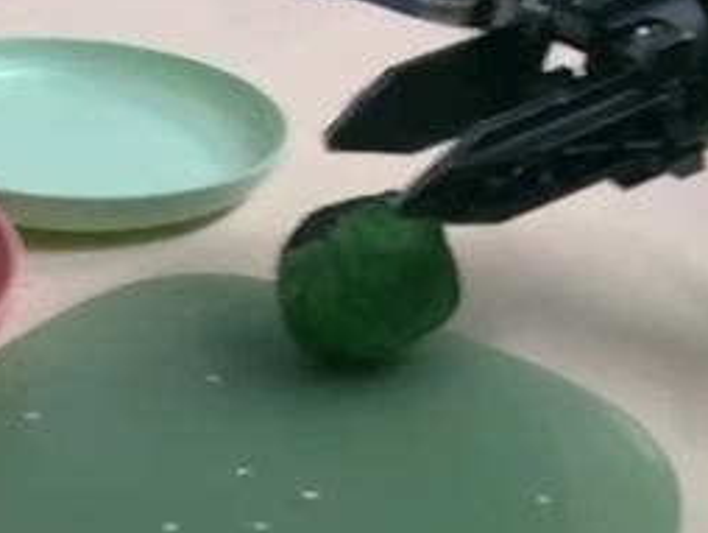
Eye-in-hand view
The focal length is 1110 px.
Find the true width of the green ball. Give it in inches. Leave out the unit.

2.1

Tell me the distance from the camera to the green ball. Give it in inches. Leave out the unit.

12.9

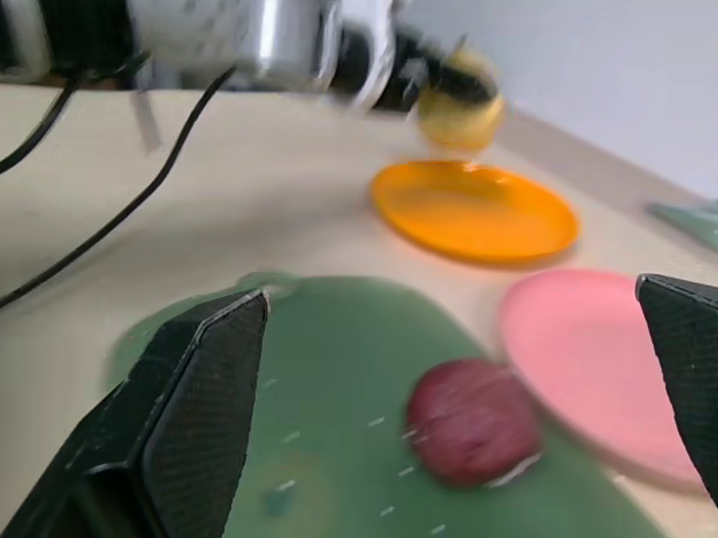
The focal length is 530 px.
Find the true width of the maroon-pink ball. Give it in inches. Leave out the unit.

2.3

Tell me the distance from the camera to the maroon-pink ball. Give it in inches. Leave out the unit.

9.0

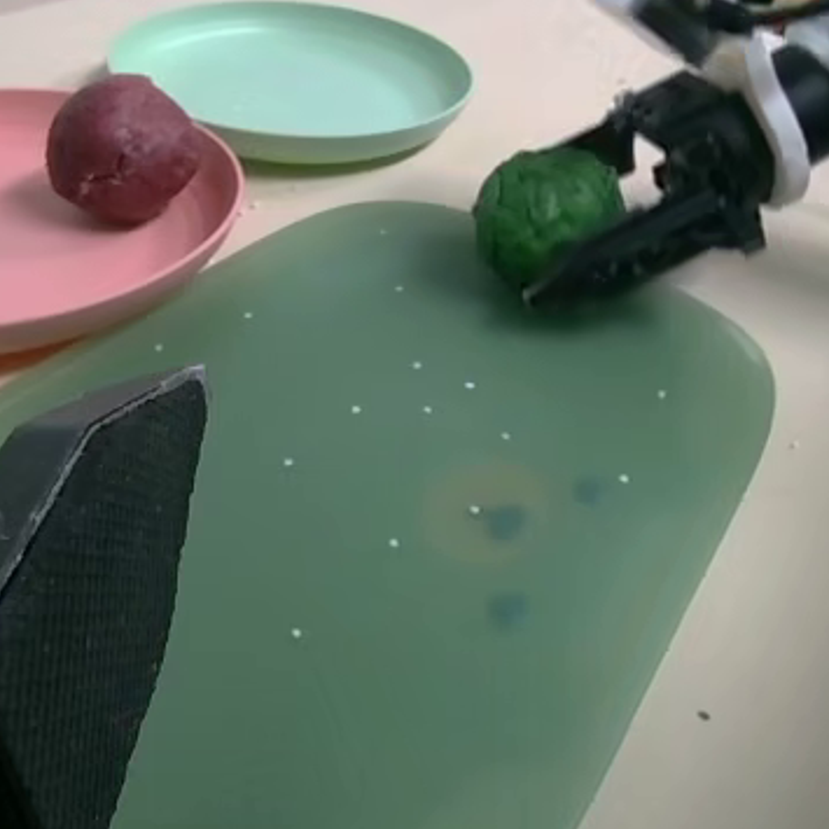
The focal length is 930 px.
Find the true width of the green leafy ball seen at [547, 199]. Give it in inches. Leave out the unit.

2.2

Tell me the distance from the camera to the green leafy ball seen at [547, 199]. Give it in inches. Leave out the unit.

13.0

